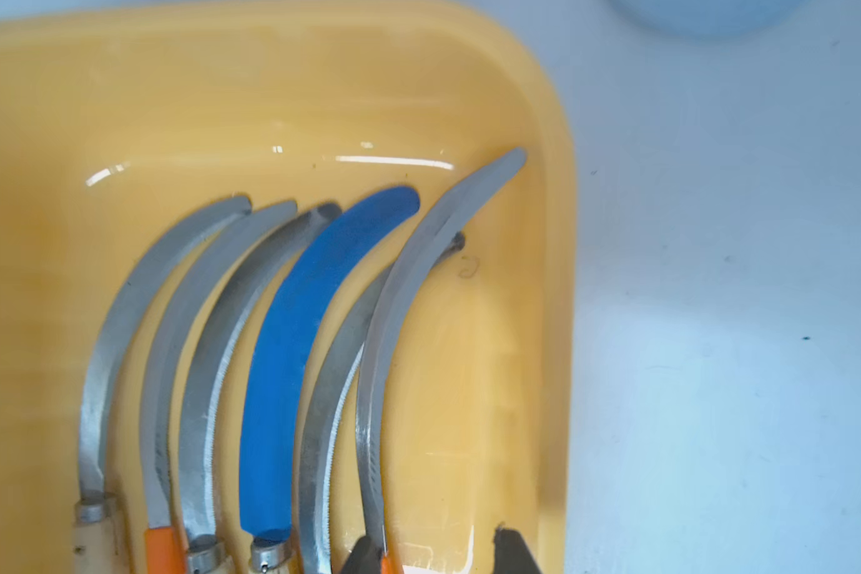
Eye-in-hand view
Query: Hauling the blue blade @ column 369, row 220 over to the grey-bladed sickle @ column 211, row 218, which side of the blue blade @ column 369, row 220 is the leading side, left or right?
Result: Left.
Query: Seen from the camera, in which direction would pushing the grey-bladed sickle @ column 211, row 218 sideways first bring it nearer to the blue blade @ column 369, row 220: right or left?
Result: Right.
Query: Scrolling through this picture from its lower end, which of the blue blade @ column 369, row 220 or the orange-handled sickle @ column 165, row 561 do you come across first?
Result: The orange-handled sickle.
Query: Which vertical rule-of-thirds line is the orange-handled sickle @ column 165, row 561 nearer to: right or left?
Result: Left.
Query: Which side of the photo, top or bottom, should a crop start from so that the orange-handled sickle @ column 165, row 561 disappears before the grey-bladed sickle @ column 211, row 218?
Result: Bottom.
